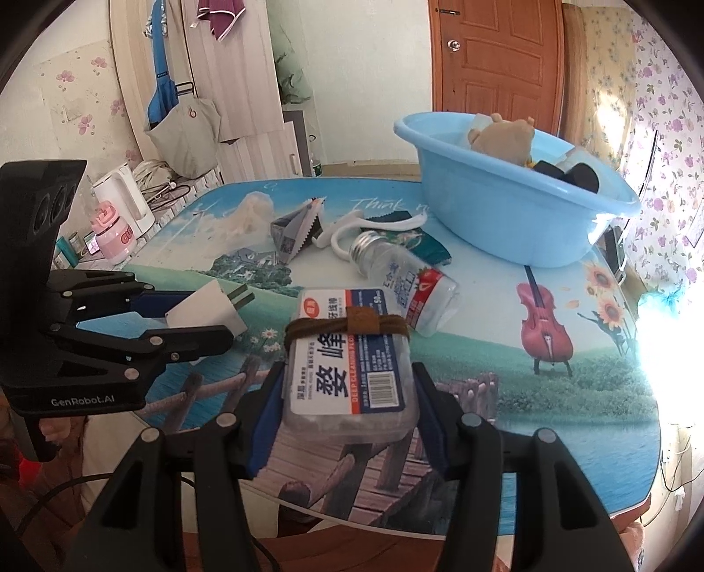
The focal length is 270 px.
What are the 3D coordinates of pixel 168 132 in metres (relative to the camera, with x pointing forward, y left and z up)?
(0.633, 0.607, 0.556)

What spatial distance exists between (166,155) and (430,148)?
98.2 cm

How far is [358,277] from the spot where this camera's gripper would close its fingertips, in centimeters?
9.1

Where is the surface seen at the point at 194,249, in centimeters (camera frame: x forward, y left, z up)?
(26.3, 17.2, 5.3)

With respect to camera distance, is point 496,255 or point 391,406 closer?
point 391,406

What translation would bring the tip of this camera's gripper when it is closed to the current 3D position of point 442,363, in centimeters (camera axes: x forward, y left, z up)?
(1.9, -5.4, -0.2)

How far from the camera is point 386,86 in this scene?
1.158 m

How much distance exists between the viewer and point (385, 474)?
0.108m

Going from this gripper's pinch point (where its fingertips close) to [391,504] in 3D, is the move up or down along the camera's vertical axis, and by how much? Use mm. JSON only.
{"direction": "down", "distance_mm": 60}

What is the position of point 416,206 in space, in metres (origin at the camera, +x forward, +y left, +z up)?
(0.277, -0.074, 0.099)

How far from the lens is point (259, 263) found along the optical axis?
229mm

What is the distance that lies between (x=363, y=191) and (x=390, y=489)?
303 millimetres

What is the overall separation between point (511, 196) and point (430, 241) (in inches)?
3.20

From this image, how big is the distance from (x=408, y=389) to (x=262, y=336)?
0.367 feet

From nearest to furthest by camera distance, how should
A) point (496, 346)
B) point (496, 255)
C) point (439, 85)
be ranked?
point (496, 346), point (496, 255), point (439, 85)

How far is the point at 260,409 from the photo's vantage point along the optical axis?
3.16 inches

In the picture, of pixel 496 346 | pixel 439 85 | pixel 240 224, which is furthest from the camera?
pixel 439 85

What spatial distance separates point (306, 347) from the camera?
108 mm

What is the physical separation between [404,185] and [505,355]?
0.247m

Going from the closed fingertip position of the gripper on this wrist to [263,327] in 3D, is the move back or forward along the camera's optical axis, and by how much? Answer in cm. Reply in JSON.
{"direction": "forward", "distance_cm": 4.9}

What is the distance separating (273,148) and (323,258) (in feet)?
3.146

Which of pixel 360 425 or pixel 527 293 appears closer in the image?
pixel 360 425

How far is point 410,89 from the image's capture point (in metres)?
1.160

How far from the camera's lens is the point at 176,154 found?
0.713 meters

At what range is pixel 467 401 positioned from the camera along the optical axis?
129 millimetres

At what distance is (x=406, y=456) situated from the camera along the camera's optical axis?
114 millimetres
